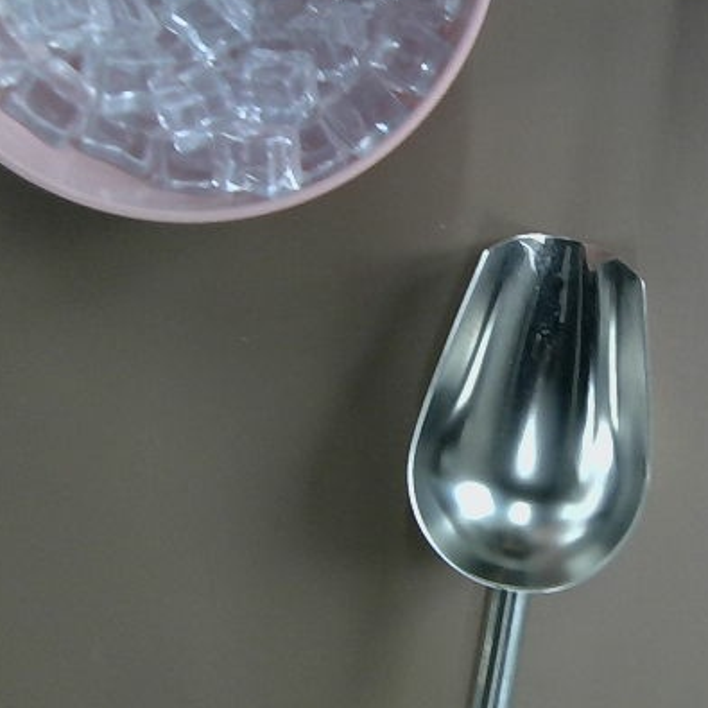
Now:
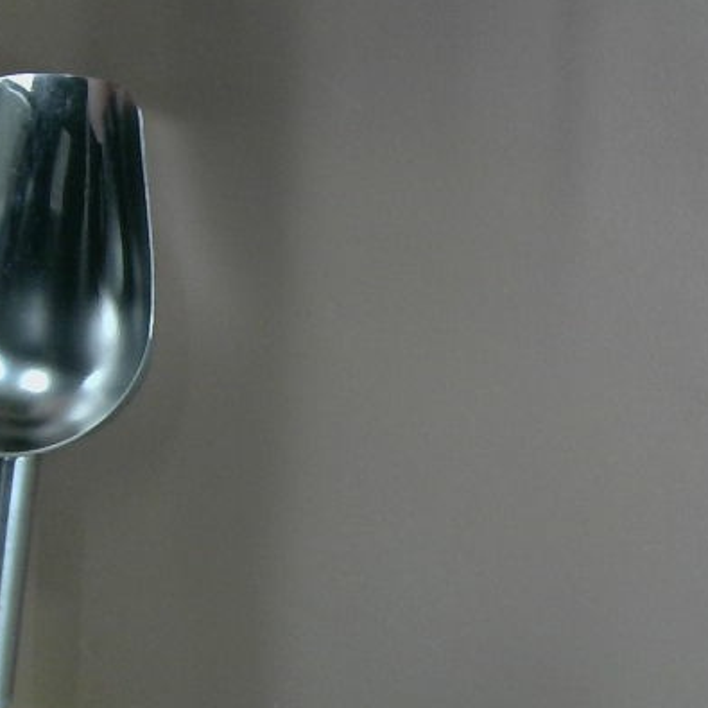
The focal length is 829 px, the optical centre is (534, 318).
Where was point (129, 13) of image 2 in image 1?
[618, 183]
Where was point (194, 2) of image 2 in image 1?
[675, 177]
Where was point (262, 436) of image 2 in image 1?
[680, 566]
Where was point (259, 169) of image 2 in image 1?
out of view
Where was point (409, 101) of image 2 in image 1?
out of view
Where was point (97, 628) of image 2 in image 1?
out of view
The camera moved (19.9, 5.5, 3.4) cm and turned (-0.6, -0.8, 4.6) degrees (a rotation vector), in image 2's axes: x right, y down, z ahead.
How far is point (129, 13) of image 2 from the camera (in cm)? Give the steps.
Same point in image 1: (618, 183)
Lens distortion: small
Corrected for the turn = (618, 183) rotated by (0.6, 0.8, -4.6) degrees = (618, 167)
Shift in x = 618 - 129 = 489 px
Pixels from centre = 618 - 534 = 84 px
Depth = (focal length * move right - pixels from centre * move ahead) / shift = (829 * 19.9 - 84 * 3.4) / 489 = (16497.1 - 285.6) / 489 = 16211.5 / 489 = 33.2 cm
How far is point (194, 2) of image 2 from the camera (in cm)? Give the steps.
Same point in image 1: (675, 177)
Lens distortion: small
Corrected for the turn = (675, 177) rotated by (0.6, 0.8, -4.6) degrees = (675, 156)
Shift in x = 675 - 194 = 481 px
Pixels from centre = 675 - 534 = 141 px
Depth = (focal length * move right - pixels from centre * move ahead) / shift = (829 * 19.9 - 141 * 3.4) / 481 = (16497.1 - 479.4) / 481 = 16017.7 / 481 = 33.3 cm
